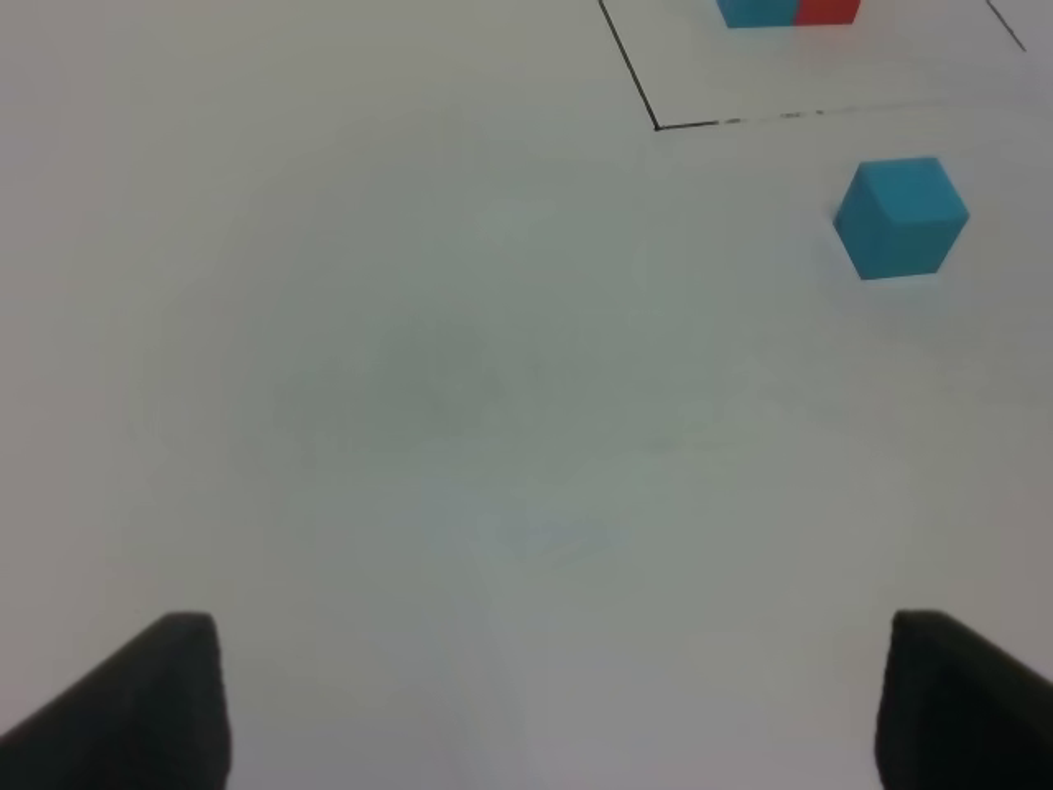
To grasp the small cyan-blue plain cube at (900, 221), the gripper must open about 5.9 cm.
